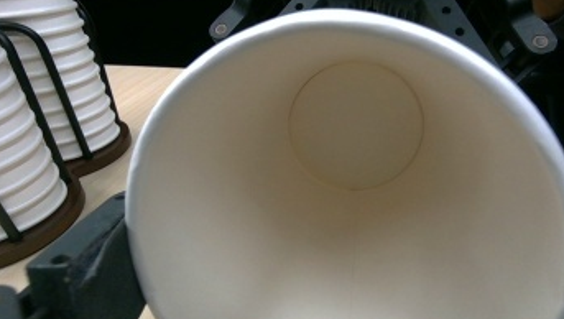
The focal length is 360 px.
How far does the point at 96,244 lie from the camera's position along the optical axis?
6.4cm

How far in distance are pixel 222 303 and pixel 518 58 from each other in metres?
0.118

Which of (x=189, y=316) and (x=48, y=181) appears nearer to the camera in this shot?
(x=189, y=316)

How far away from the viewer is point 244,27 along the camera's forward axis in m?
0.150

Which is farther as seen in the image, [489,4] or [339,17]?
[489,4]

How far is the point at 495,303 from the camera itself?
70 millimetres

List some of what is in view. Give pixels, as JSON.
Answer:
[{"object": "cup", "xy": [354, 204]}]

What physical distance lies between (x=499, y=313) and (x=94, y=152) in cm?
33.9

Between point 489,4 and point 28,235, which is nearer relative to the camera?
point 489,4

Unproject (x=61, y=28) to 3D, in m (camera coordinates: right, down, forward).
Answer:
(-0.170, -0.101, 0.282)

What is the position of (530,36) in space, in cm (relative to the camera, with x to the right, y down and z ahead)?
(8.5, -4.2, 12.1)

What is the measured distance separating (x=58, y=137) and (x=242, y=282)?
28.3cm

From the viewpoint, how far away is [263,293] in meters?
0.092

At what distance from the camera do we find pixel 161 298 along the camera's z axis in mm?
73

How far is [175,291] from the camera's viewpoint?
0.249ft

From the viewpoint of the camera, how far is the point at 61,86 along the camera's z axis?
286 millimetres

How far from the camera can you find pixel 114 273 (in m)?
0.067

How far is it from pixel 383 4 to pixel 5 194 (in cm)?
24.5
